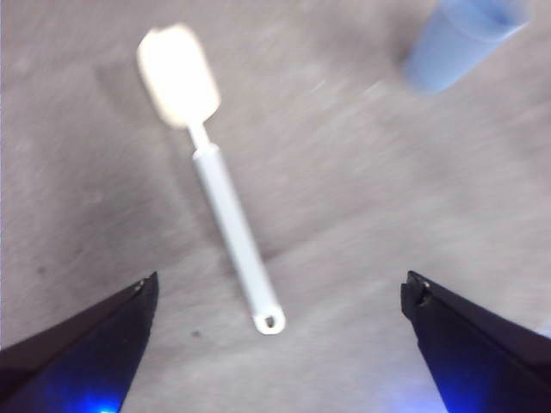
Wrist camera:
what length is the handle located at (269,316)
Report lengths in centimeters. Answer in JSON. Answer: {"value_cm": 17.2}
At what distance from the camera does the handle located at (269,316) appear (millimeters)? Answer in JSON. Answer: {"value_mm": 317}
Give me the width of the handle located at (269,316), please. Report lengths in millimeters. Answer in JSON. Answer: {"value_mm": 21}
